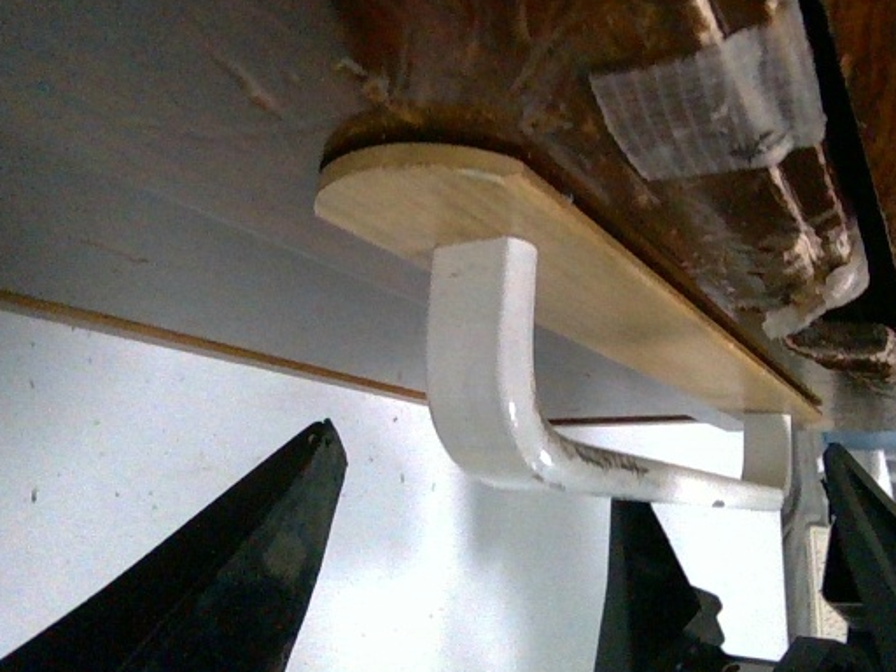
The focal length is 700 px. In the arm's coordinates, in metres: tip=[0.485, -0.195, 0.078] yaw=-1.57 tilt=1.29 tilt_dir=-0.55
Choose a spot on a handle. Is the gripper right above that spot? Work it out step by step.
Handle: pixel (497, 413)
Where the gripper would land: (17, 488)
Gap right in the picture: about -0.026 m, after correcting for the viewing angle (in raw pixels, the point is right of the landing spot)
Gap up in the picture: about -0.004 m
Picture right, in the arm's axes = (cos(yaw), sin(yaw)) = (cos(-1.57), sin(-1.57)) = (0.001, -1.000)
Picture up, in the arm's axes = (-sin(yaw), cos(yaw)) = (1.000, 0.001)
Move = gap right * picture right + gap up * picture up = -0.026 * (0.001, -1.000) + (-0.004) * (1.000, 0.001) = (-0.004, 0.026) m
Goal = tip + move = (0.485, -0.195) + (-0.004, 0.026) = (0.481, -0.169) m
Length of the move = sqrt((-0.004)^2 + 0.026^2) = 0.026 m
Lined up (within 0.02 m)? 0.026 >= 0.02, so no
